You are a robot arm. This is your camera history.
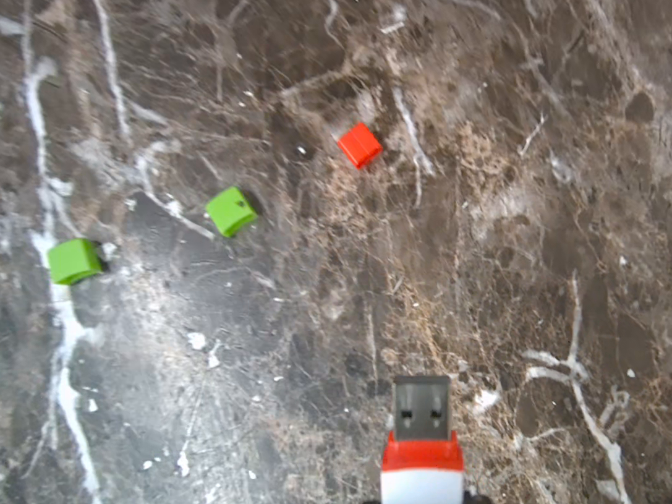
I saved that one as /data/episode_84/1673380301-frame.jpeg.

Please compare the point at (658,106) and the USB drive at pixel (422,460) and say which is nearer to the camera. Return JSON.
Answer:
{"answer": "USB drive at pixel (422,460)"}
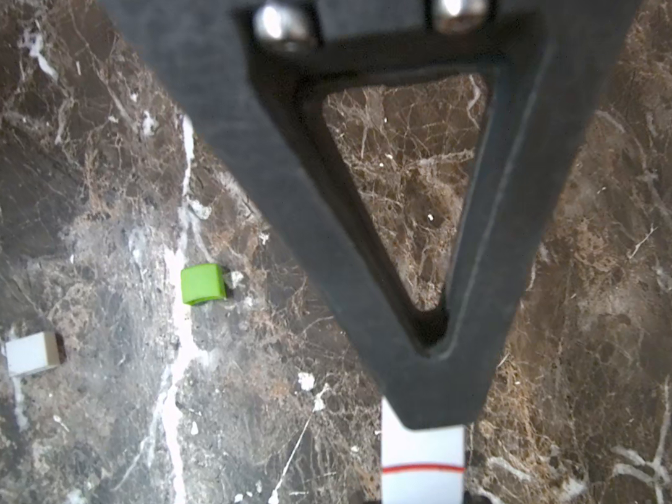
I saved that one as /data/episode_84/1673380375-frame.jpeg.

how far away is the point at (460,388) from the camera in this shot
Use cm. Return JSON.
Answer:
{"answer_cm": 7.1}
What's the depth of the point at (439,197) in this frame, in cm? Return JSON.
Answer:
{"answer_cm": 22.9}
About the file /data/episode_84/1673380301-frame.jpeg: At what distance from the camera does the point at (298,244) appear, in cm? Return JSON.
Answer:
{"answer_cm": 22.5}
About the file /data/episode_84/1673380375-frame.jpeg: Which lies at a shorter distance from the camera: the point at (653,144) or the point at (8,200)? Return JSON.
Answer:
{"answer": "point at (653,144)"}
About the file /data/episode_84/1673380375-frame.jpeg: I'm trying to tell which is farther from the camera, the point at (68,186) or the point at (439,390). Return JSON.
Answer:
{"answer": "point at (68,186)"}
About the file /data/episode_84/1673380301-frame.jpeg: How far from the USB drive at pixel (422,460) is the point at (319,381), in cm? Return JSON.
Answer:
{"answer_cm": 13.3}
